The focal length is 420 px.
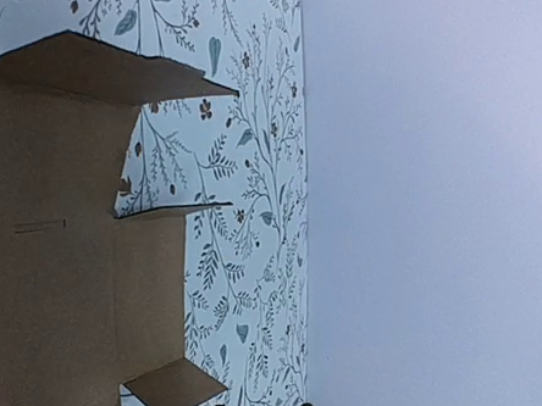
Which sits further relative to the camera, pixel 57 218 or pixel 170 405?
pixel 170 405

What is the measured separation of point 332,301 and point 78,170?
45.7cm

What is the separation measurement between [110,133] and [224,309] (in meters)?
0.20

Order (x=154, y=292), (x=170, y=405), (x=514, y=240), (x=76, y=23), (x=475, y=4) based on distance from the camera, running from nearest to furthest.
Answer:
(x=76, y=23), (x=170, y=405), (x=154, y=292), (x=475, y=4), (x=514, y=240)

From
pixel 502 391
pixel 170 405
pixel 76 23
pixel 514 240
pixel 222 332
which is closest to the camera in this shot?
pixel 76 23

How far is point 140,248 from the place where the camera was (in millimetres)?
240

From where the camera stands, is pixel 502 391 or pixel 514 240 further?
pixel 502 391

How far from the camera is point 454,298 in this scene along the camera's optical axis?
0.51m

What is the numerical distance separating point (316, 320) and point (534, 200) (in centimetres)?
34.5

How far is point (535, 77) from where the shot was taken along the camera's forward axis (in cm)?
39.4

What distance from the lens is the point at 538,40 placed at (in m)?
0.38

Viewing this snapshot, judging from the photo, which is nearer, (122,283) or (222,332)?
(122,283)

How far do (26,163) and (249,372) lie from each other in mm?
336

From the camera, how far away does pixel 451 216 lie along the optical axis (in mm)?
480

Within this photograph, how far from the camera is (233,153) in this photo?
347 millimetres

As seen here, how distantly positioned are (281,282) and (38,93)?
37.0 centimetres

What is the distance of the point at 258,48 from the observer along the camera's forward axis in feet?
1.22

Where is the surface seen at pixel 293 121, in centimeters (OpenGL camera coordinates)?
(2.6, 9.4, -47.3)

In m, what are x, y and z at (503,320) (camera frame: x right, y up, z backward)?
(0.312, -0.155, -0.484)

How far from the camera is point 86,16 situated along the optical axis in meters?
0.18

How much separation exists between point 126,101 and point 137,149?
42 millimetres

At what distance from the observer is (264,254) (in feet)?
1.40

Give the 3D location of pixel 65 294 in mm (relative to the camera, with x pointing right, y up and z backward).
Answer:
(-103, -46, -189)
